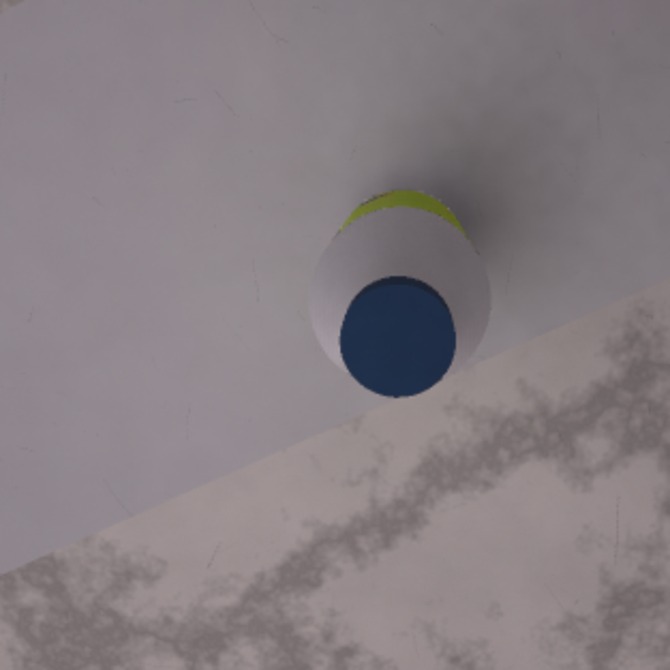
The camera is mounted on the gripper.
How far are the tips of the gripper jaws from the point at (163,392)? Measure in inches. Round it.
Roughly 12 inches.
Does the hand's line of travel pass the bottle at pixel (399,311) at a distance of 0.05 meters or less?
yes
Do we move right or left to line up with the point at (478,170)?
The answer is right.
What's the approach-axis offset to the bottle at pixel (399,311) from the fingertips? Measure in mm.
Estimated 113 millimeters.
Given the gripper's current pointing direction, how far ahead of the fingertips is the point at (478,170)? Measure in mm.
Looks like 282 millimeters.
